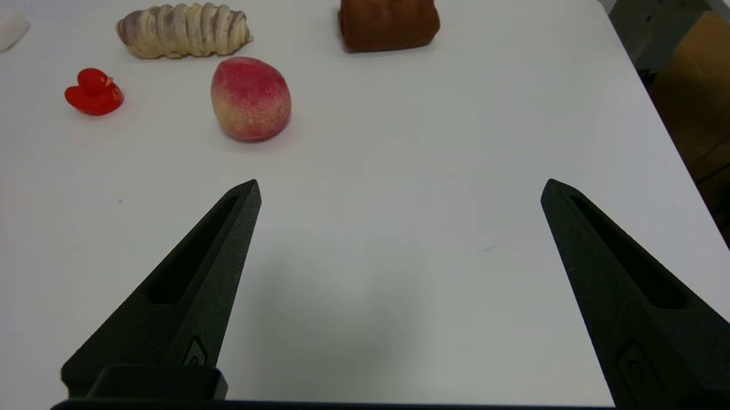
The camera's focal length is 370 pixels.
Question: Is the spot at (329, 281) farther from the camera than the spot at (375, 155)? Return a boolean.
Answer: false

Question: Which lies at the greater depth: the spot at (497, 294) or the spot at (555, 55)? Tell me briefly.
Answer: The spot at (555, 55).

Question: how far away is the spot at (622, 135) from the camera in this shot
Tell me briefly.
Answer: 38.1 centimeters or so.

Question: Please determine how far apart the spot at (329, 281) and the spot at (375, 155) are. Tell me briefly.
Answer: I get 13.7 centimeters.

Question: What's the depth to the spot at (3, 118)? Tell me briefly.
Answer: Roughly 40.0 centimeters.

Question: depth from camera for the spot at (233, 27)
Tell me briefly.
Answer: Close to 43.1 centimeters.

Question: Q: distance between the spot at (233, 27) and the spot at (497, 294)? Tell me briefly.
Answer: approx 40.6 centimeters

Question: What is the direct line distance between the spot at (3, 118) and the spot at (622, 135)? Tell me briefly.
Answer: The distance is about 66.2 centimeters.

